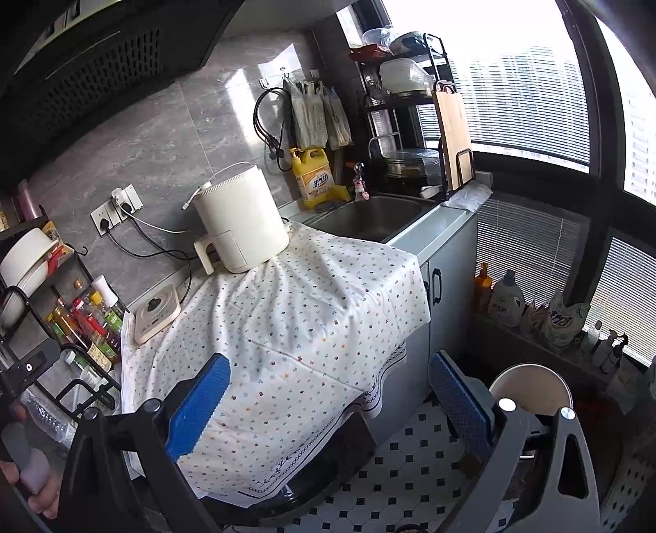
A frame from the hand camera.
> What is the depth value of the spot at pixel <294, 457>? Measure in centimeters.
47.5 cm
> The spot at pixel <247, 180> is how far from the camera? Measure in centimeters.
57.1 cm
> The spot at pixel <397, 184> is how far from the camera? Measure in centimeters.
81.5 cm
